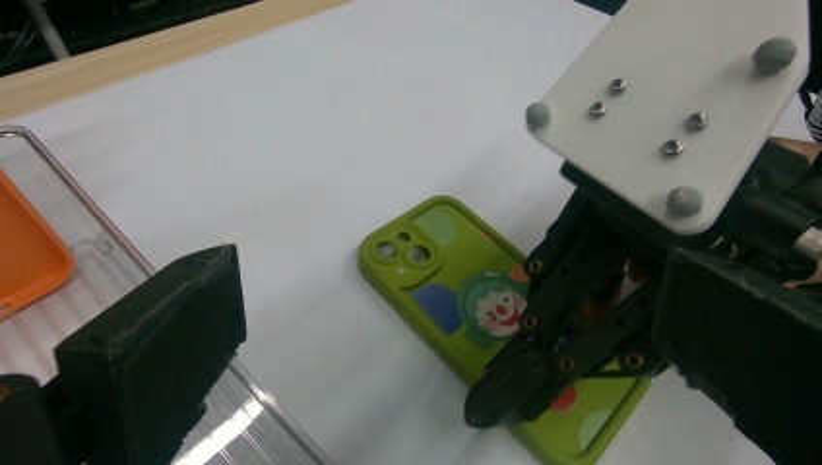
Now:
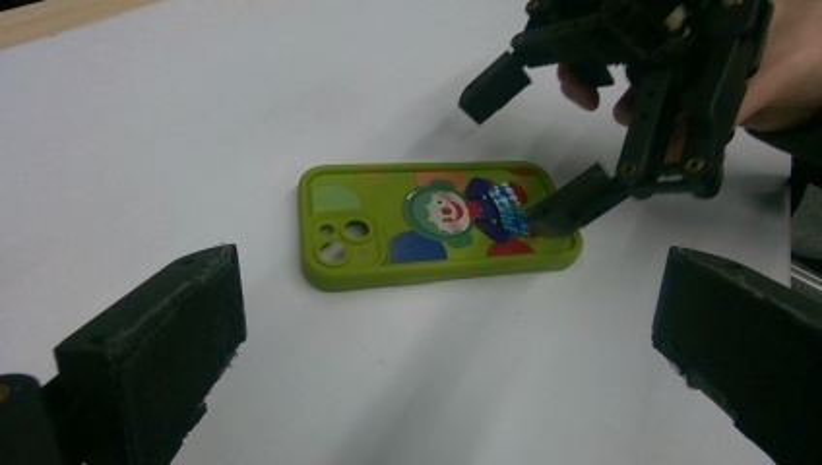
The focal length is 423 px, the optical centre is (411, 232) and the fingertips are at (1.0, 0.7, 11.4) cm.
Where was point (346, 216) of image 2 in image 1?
[426, 241]
